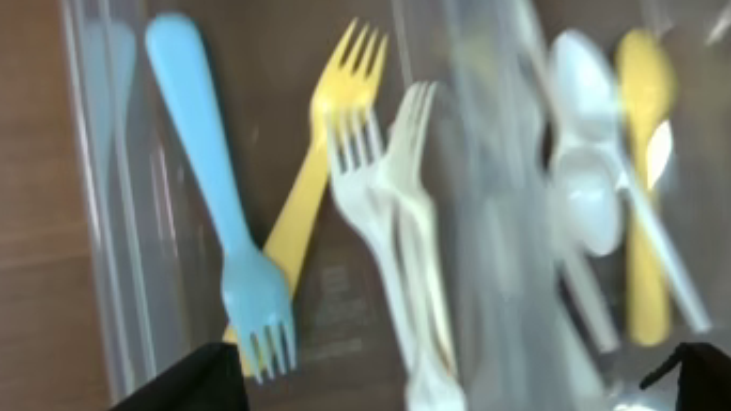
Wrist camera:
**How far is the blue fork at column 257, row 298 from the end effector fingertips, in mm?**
222

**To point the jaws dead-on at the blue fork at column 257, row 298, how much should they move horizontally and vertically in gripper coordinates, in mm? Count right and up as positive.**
(-88, -123)

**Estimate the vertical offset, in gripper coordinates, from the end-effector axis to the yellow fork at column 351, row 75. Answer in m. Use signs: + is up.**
-0.048

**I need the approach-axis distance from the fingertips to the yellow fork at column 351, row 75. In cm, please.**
22.9

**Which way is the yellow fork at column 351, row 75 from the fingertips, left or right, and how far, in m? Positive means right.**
-0.052

